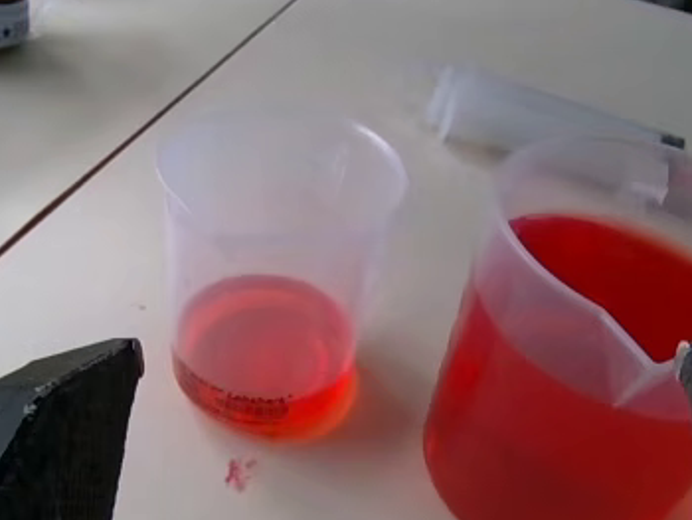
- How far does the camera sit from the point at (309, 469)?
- 9.9 inches
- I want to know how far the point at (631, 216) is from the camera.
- 9.3 inches
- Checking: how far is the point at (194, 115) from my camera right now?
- 16.3 inches
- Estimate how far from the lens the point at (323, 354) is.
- 9.5 inches
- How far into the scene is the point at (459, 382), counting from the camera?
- 8.9 inches
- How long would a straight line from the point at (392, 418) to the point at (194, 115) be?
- 8.4 inches
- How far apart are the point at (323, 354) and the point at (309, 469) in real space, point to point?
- 1.6 inches
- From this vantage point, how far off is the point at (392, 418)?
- 10.8 inches
